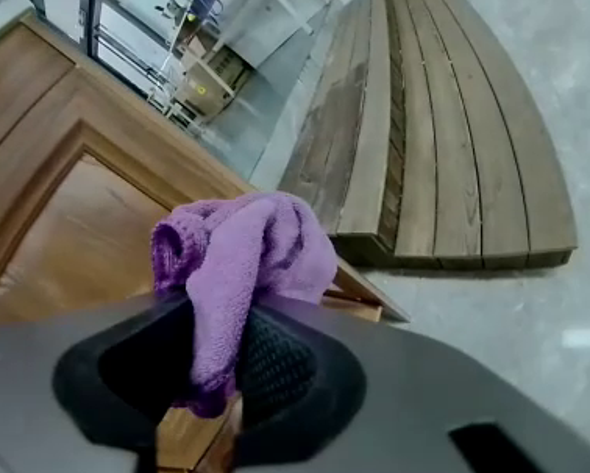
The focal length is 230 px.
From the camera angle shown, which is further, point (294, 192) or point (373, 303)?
point (294, 192)

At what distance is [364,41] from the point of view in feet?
2.74

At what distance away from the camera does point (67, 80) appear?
0.09m

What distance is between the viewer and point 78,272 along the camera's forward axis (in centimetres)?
12.5

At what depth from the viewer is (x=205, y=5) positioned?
1.00 metres

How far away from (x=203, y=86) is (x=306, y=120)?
153.0cm

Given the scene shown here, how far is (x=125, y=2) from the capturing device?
1.61 metres

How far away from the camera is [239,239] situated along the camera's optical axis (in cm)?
9.3

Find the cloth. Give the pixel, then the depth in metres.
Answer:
(248, 247), 0.093 metres

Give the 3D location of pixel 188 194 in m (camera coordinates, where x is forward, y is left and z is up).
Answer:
(0.175, 0.085, 0.032)

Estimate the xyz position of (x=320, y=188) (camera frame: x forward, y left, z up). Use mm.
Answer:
(613, -69, 121)

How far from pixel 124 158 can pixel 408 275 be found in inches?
23.91

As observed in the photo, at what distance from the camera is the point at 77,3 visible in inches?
56.40

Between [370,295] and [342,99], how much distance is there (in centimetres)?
64.5

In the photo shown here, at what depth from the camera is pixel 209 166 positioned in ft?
0.61

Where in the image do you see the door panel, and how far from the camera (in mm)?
(75, 236), 121 mm

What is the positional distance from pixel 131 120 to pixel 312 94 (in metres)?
0.95

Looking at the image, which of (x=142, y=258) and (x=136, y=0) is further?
(x=136, y=0)

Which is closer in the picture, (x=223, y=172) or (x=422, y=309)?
(x=223, y=172)
